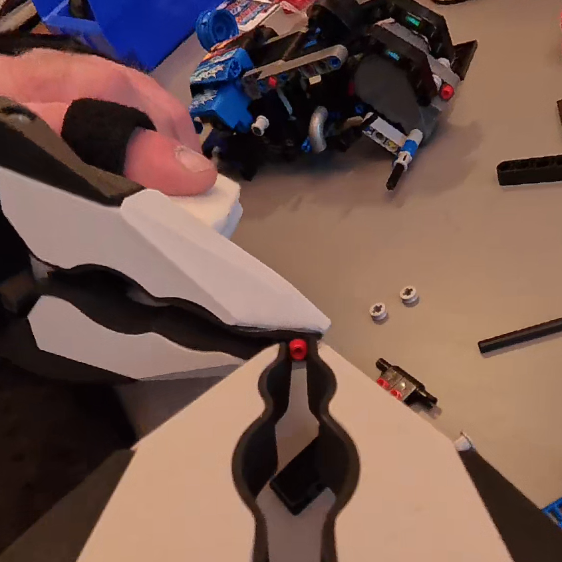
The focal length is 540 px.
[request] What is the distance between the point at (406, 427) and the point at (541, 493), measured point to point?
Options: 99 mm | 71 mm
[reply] 99 mm
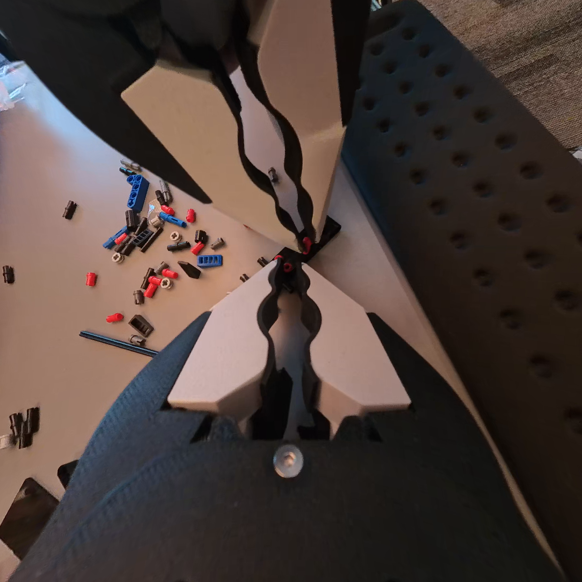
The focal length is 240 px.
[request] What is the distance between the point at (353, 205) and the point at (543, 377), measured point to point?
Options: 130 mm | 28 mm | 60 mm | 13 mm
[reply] 130 mm
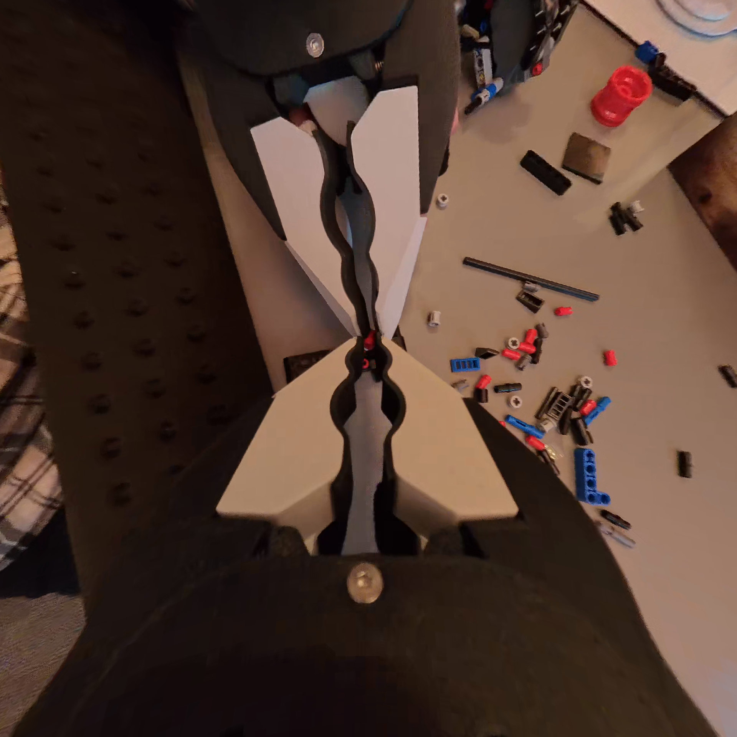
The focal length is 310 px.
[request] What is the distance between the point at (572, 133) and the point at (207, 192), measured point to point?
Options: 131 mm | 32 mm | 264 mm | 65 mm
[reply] 264 mm
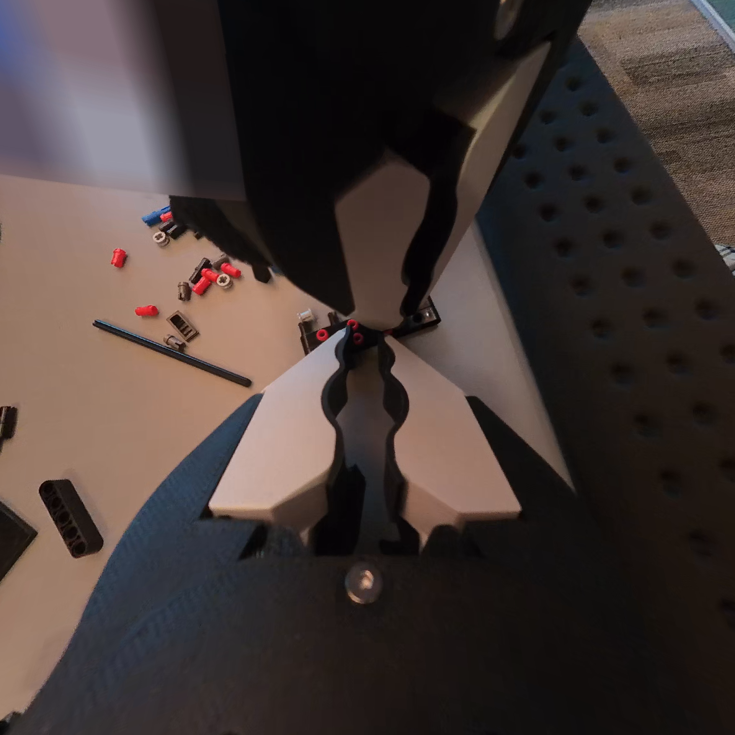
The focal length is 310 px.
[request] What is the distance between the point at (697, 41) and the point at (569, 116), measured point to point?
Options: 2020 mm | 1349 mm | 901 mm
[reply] 2020 mm
